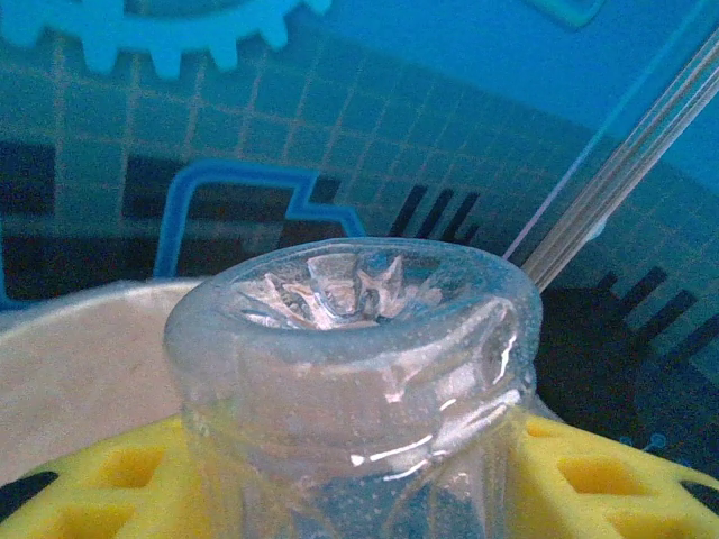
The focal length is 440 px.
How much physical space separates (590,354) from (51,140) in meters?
0.682

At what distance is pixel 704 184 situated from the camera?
20.66 inches

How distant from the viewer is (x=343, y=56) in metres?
0.314

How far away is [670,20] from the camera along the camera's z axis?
1.471 feet

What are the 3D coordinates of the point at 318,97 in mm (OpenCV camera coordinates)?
(-31, -129, 327)

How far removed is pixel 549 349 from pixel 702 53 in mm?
433

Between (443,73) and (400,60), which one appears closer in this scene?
(400,60)

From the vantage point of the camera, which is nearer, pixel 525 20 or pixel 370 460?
pixel 370 460

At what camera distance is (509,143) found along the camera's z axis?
1.535 ft

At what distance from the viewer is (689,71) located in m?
0.504

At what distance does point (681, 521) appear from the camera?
0.056 metres

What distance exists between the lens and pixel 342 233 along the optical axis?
1.459ft

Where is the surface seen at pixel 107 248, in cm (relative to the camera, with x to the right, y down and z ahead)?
(-19.2, -1.5, 33.1)

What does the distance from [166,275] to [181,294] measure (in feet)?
0.599

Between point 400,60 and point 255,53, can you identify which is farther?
point 400,60

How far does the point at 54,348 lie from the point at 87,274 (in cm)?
18.4

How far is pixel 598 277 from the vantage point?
0.629 meters

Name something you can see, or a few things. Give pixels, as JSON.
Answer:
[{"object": "clear plastic bottle", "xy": [354, 337]}]
